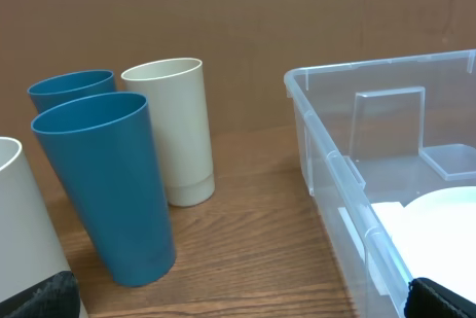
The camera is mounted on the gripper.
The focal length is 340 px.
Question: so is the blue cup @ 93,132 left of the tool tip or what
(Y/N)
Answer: Y

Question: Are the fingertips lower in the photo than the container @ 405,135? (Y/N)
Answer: Y

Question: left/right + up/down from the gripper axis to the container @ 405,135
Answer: 8.8 inches right, then 3.4 inches down

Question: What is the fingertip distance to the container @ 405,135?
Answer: 17.3 inches

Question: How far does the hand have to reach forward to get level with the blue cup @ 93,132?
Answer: 5.8 inches

